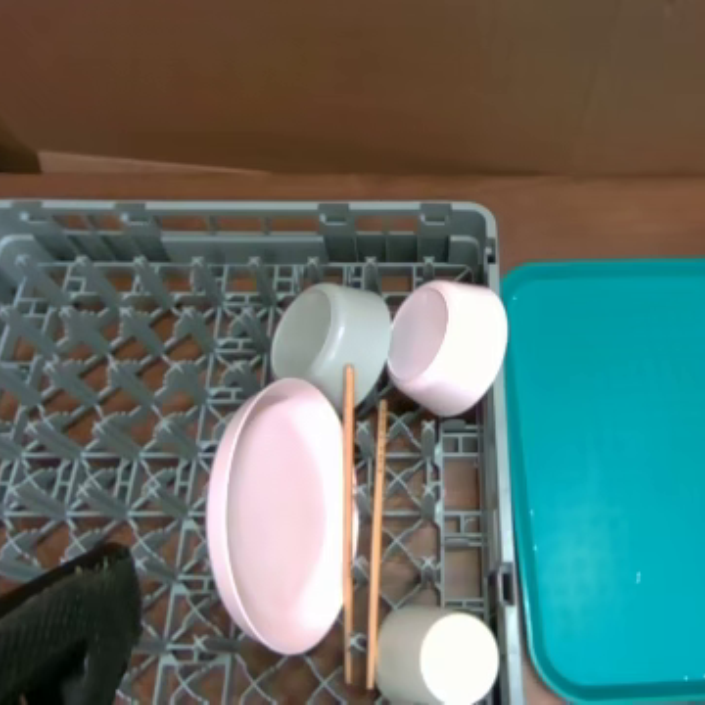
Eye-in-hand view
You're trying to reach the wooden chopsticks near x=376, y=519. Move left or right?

Left

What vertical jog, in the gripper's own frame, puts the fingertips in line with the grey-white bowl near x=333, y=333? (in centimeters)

13.3 cm down

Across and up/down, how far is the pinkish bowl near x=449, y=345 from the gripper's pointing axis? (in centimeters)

0.2 cm right; 14.0 cm down

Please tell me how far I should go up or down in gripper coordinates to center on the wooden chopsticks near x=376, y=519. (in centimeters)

27.8 cm down

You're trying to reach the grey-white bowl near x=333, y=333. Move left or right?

Left

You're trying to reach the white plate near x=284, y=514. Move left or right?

Left

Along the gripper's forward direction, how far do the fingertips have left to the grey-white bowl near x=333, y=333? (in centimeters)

38.5 cm

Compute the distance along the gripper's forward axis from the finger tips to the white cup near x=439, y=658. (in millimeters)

210 mm

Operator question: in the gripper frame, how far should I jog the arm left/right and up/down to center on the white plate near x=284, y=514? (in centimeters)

11.4 cm left; 22.8 cm down

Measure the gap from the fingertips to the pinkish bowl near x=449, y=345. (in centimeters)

40.3 cm

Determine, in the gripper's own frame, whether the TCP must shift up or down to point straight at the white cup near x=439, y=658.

Down

